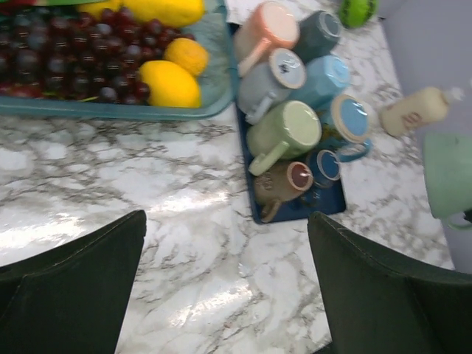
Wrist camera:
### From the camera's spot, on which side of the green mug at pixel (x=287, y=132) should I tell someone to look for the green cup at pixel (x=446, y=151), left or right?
right

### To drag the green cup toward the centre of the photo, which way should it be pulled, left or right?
left

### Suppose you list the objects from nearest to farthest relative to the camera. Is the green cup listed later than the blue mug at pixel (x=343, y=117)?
no

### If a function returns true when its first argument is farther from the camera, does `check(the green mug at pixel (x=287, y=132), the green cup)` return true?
yes

